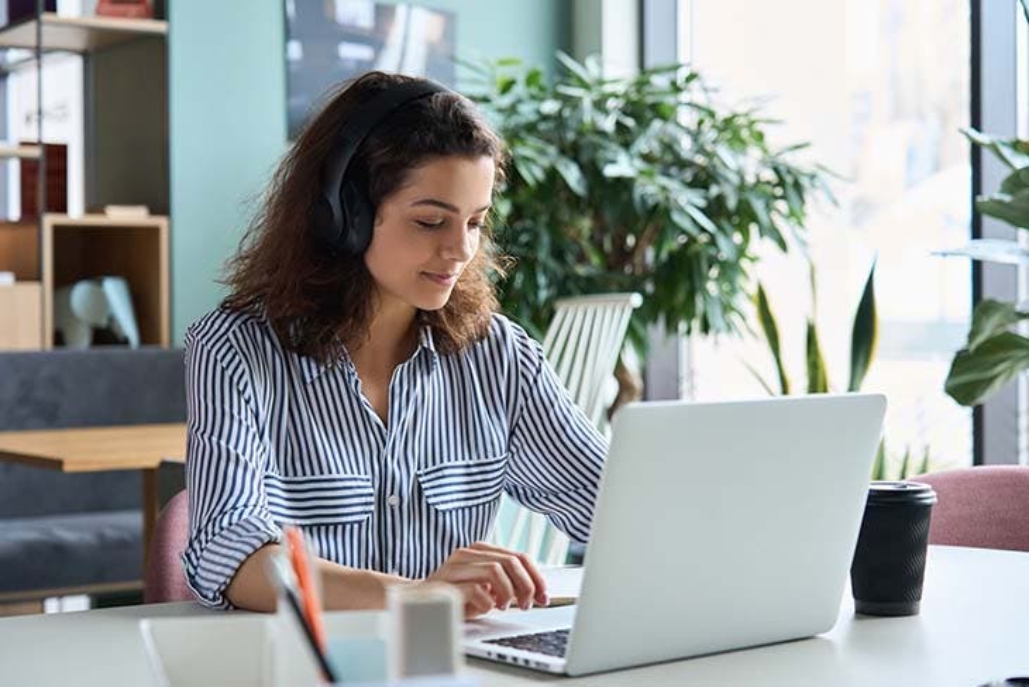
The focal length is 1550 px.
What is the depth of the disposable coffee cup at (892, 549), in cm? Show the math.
Edges: (901, 481), (881, 617)
Physical span parallel to the image plane ~ 13.1 cm
Span in the image = sqrt((901 - 881)**2 + (617 - 481)**2) = 137 px
Depth = focal length * physical span / span in the image = 1550 * 13.1 / 137 = 148.2 cm
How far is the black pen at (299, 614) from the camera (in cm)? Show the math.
Edges: (273, 558), (330, 684)
Physical span parallel to the image plane ~ 6.6 cm
Span in the image = sqrt((330 - 273)**2 + (684 - 558)**2) = 138 px
Depth = focal length * physical span / span in the image = 1550 * 6.6 / 138 = 74.1 cm
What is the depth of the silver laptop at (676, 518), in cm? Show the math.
Edges: (467, 623), (841, 605)
Physical span parallel to the image plane ~ 30.0 cm
Span in the image = sqrt((841 - 467)**2 + (623 - 605)**2) = 374 px
Depth = focal length * physical span / span in the image = 1550 * 30.0 / 374 = 124.3 cm
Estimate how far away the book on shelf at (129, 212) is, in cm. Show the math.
Edges: (103, 211), (149, 212)
Physical span parallel to the image plane ~ 13.3 cm
Span in the image = sqrt((149 - 103)**2 + (212 - 211)**2) = 46 px
Depth = focal length * physical span / span in the image = 1550 * 13.3 / 46 = 448.2 cm
